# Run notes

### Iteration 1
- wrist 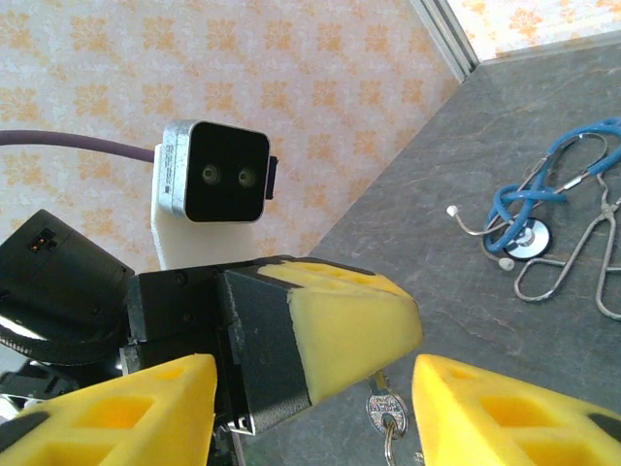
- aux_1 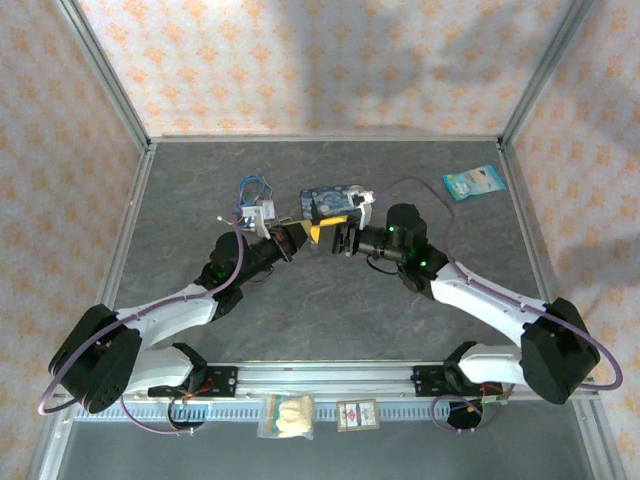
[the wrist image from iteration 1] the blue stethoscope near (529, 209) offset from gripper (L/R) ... Right: 21.1cm.

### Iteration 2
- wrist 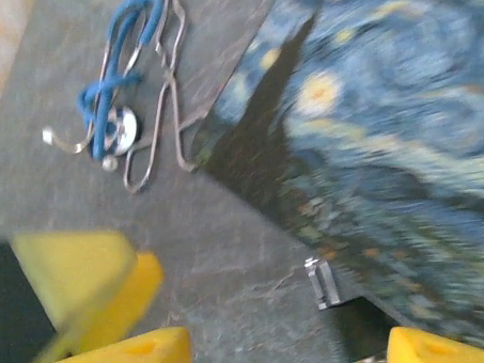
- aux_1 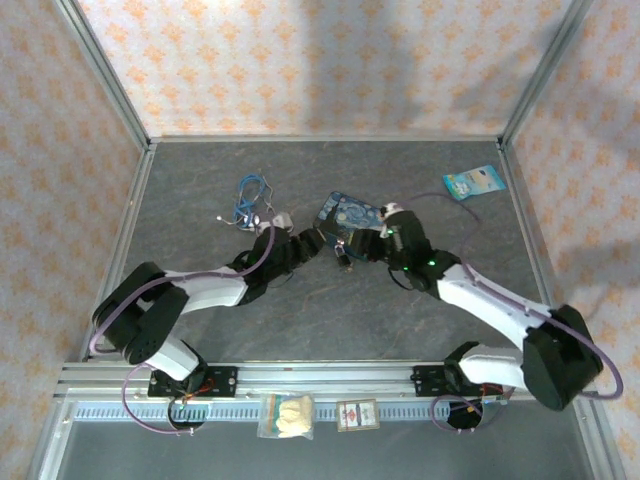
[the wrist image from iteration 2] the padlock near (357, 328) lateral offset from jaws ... Right: 3.3cm.
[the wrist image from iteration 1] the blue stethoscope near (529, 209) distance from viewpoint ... 37.0cm.
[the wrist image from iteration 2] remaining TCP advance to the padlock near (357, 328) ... 8.3cm.
